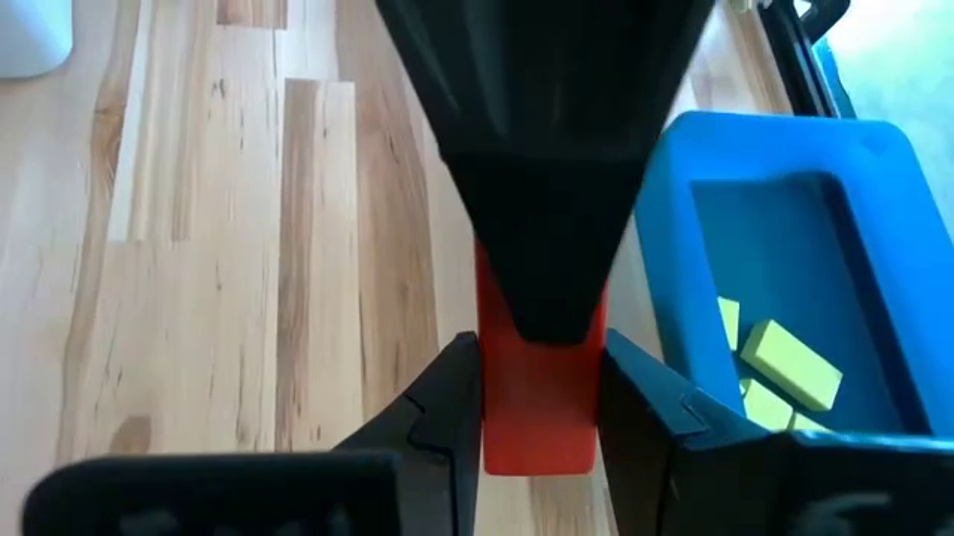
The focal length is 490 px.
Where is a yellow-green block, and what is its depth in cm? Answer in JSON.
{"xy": [777, 355], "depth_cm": 30.7}
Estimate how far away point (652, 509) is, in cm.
6.6
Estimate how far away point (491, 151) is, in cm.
6.3
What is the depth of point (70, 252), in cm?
25.1
